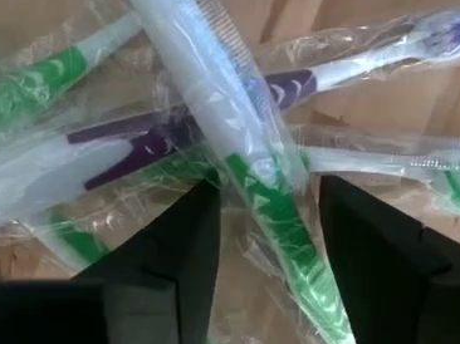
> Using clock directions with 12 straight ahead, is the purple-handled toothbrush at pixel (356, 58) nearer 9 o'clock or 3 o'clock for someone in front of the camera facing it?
9 o'clock
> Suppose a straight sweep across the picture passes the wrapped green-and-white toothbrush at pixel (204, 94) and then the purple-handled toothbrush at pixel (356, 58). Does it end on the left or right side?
right
